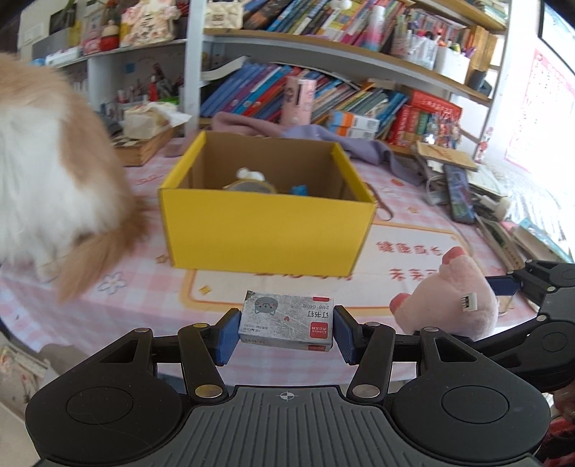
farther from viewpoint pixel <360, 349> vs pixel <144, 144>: pixel <144, 144>
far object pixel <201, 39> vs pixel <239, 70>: pixel <239, 70>
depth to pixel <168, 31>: 494 millimetres
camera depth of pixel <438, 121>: 696 millimetres
